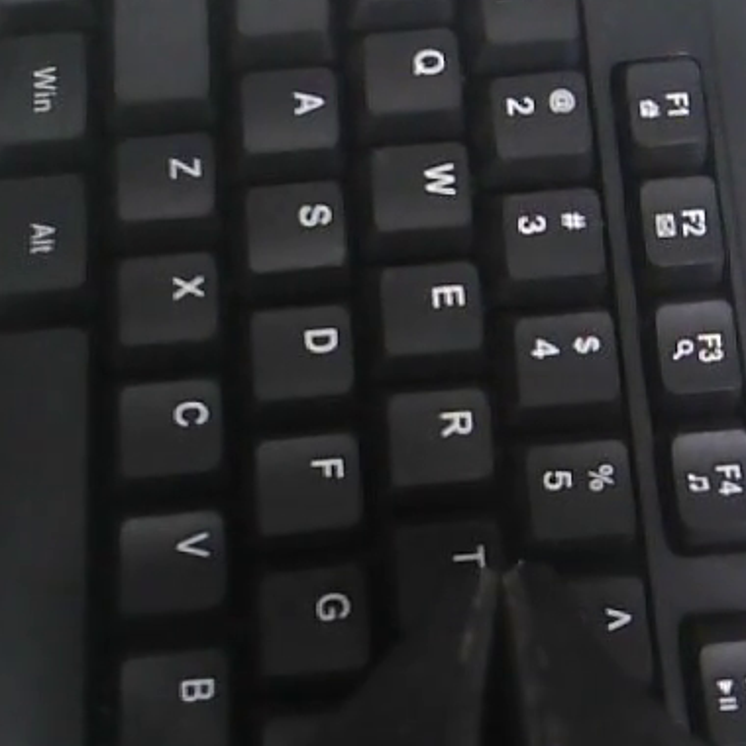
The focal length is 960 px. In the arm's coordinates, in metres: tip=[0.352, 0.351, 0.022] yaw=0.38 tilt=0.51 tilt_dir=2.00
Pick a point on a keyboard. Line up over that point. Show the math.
Keyboard: at (305, 305)
Going straight down, the gripper lands at: (497, 678)
Gap right in the image ≈ -0.028 m
Gap up in the image ≈ 0.052 m
Image right, in the arm's axes = (cos(yaw), sin(yaw)) = (cos(0.38), sin(0.38)) = (0.929, 0.371)
Image up, in the arm's axes = (-sin(yaw), cos(yaw)) = (-0.371, 0.929)
Move = gap right × image right + gap up × image up = -0.028 × (0.929, 0.371) + 0.052 × (-0.371, 0.929) = (-0.045, 0.038) m
Target = tip + move = (0.352, 0.351) + (-0.045, 0.038) = (0.307, 0.389) m
Distance to move = √((-0.045)² + 0.038²) = 0.059 m
Lined up before moving (within 0.02 m)? 0.059 ≥ 0.02, so no
